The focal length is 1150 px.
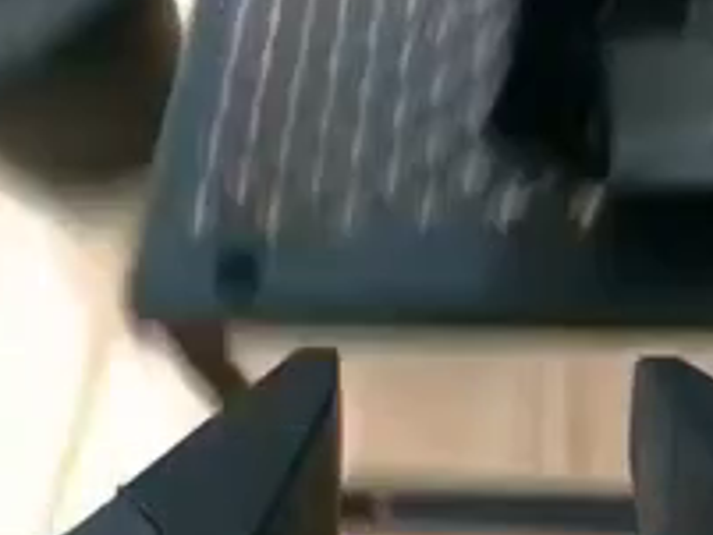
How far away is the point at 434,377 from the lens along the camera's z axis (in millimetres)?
371

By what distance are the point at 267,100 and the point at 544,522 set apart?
0.509ft

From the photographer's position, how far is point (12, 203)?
447mm

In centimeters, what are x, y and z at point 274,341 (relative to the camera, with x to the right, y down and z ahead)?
(-1.7, 1.5, 24.3)

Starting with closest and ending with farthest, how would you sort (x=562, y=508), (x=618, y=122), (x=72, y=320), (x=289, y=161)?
1. (x=618, y=122)
2. (x=289, y=161)
3. (x=562, y=508)
4. (x=72, y=320)

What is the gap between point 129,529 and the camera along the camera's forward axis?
71 mm

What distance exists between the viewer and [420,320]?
0.227m

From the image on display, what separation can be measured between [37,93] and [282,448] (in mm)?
301

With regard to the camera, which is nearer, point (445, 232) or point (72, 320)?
point (445, 232)

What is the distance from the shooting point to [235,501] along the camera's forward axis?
75 mm

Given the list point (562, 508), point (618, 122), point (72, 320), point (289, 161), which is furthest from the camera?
point (72, 320)

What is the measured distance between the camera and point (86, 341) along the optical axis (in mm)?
412

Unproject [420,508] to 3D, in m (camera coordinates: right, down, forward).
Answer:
(0.019, 0.072, 0.347)

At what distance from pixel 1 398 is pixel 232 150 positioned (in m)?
0.195

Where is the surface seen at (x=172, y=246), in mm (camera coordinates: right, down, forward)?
(-39, -5, 245)

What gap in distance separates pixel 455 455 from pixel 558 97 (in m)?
0.154

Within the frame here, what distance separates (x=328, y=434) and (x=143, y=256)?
159mm

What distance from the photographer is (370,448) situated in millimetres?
364

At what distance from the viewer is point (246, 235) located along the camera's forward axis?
24.2cm

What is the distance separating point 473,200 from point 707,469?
0.491 ft

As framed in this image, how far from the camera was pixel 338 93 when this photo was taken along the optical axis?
258 millimetres

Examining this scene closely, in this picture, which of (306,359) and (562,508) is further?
(562,508)

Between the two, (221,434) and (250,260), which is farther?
(250,260)
